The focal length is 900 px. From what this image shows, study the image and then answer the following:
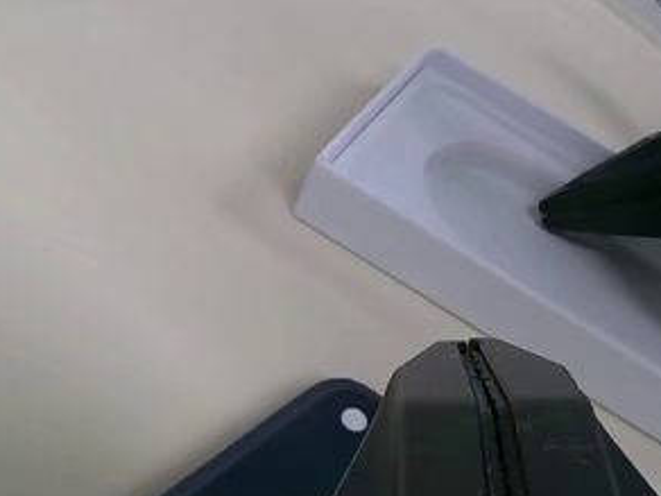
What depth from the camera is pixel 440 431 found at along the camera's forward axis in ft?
0.237

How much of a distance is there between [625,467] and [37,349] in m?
0.138

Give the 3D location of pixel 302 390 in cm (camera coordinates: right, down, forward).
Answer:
(-0.6, 3.2, 19.8)

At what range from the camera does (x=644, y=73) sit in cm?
37.1

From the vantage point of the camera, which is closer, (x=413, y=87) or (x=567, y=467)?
(x=567, y=467)

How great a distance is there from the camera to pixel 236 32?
0.282 meters

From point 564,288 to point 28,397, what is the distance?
0.148m

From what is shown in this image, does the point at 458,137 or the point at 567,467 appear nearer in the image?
the point at 567,467

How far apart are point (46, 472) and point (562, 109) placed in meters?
0.228

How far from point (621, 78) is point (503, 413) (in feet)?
1.040

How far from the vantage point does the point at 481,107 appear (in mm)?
297

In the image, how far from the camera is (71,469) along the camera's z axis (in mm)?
166

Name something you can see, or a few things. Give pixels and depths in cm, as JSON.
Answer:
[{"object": "white box", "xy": [612, 279], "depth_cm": 26.1}]

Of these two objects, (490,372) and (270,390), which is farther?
(270,390)

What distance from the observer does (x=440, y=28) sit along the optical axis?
330mm

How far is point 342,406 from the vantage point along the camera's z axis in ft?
0.639

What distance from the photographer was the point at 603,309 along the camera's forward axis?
250mm

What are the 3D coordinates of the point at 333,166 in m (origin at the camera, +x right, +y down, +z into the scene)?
(0.001, -0.022, 0.248)
